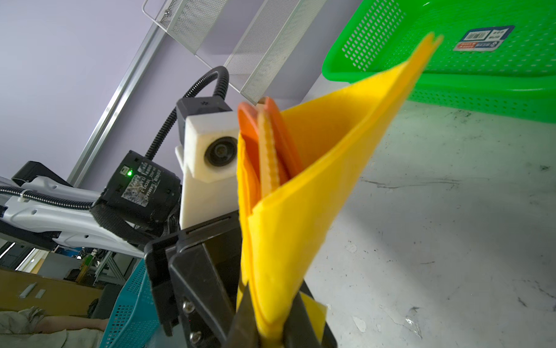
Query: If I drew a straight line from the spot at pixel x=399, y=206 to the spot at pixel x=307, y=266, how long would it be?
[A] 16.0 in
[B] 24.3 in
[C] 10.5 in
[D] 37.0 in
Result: C
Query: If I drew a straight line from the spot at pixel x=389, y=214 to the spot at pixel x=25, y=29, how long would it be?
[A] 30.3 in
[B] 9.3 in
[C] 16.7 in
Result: A
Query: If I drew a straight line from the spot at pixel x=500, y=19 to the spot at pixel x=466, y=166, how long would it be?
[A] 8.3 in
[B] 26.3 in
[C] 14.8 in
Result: A
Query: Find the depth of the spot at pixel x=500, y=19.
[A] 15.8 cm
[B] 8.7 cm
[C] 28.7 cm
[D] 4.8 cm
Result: C
